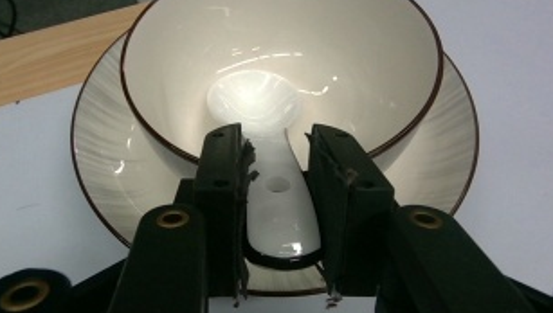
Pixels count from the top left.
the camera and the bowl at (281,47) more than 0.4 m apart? No.
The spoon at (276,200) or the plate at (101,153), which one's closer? The spoon.
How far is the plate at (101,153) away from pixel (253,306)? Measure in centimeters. 9 cm.
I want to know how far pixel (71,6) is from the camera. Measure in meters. 1.31 m.
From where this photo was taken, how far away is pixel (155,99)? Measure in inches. 6 in.
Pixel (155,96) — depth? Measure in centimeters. 15 cm.
